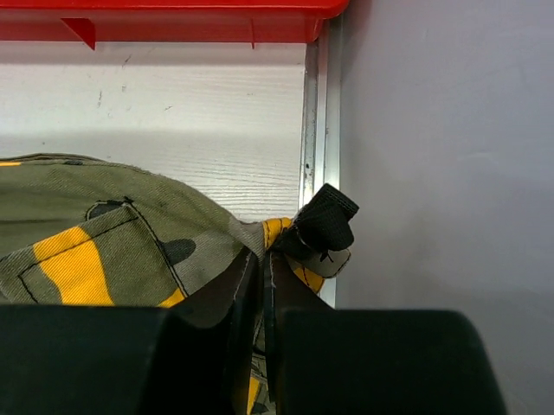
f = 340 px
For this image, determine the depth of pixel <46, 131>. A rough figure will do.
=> 12 inches
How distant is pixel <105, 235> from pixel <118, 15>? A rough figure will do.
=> 8 inches
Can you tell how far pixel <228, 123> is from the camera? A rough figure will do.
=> 12 inches
